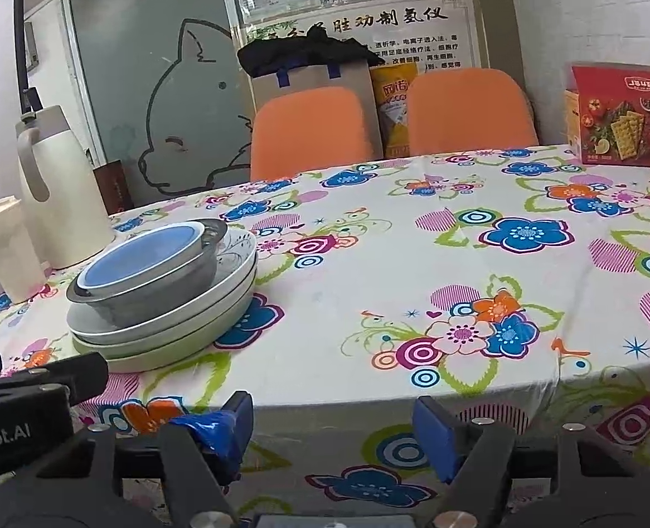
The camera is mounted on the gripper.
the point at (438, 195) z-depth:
0.498m
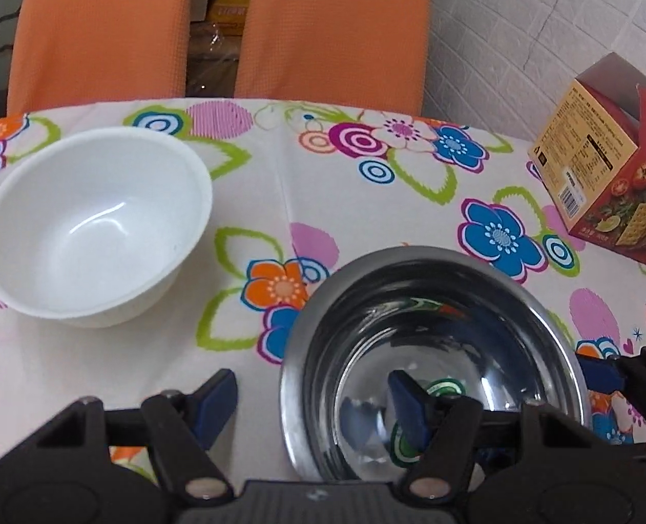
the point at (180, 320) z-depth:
0.170m
